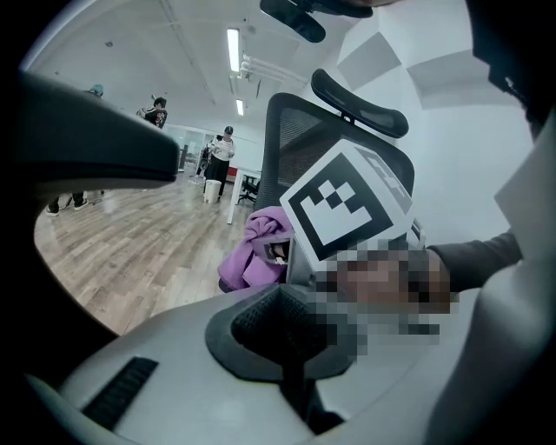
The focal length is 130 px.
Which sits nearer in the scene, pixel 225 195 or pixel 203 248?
pixel 203 248

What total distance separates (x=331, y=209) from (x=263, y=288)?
0.075 m

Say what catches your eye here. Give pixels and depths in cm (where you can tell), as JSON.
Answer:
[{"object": "headrest", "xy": [360, 101]}, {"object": "cloth", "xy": [256, 253], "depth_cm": 18.9}]

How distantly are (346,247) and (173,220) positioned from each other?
1771 mm

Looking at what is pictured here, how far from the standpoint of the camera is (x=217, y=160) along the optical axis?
7.124 ft

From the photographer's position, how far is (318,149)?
0.919 ft

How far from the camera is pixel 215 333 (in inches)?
1.81

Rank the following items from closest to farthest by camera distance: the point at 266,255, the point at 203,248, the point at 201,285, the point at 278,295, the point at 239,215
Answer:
the point at 278,295
the point at 266,255
the point at 201,285
the point at 203,248
the point at 239,215

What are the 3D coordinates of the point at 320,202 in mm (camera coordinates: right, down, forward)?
(28, -12, 83)

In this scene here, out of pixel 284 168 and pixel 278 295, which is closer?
pixel 278 295

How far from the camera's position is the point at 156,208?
1.426 metres

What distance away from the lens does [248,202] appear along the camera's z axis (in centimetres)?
319.3

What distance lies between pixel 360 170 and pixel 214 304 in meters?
0.121

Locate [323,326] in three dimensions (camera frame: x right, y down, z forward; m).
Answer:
(0.026, 0.060, 0.060)

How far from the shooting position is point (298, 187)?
9.3 cm

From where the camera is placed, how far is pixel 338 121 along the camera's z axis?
0.301m

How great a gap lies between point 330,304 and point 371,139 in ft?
1.586

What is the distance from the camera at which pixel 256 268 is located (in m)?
0.189
